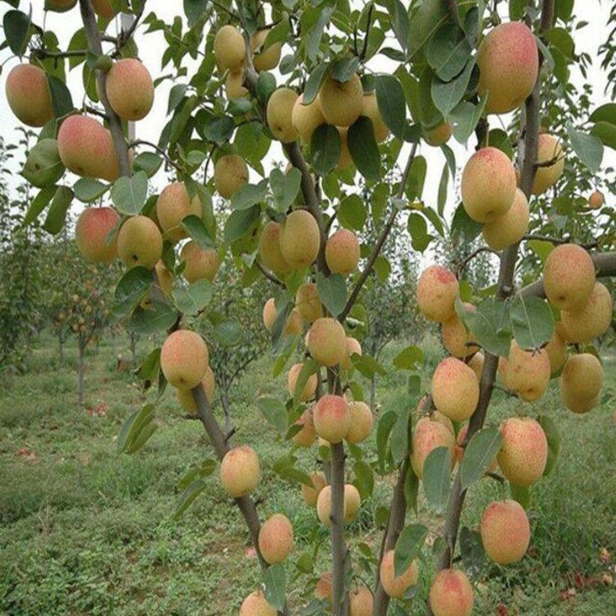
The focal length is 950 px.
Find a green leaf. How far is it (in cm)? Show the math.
Pixel: (437, 477)
Endpoints: (436, 511), (439, 447)
Size in pixels = √((439 − 436)² + (511 − 447)²) = 64 px
Physical size ≈ 7.7 cm
Depth = focal length × physical size ÷ size in pixels = 950 × 7.7 ÷ 64 = 114.3 cm
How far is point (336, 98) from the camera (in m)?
1.21
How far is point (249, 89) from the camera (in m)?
1.40
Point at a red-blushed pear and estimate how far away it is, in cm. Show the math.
Pixel: (507, 66)
Endpoints: (500, 112), (514, 21)
Size in pixels = √((514 − 500)² + (112 − 21)²) = 92 px
Physical size ≈ 10.3 cm
Depth = focal length × physical size ÷ size in pixels = 950 × 10.3 ÷ 92 = 106.4 cm
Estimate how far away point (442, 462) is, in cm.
114.8
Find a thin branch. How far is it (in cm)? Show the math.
Pixel: (379, 240)
Endpoints: (342, 320), (416, 143)
Size in pixels = √((416 − 342)² + (320 − 143)²) = 192 px
Physical size ≈ 28.7 cm
Depth = focal length × physical size ÷ size in pixels = 950 × 28.7 ÷ 192 = 142.0 cm
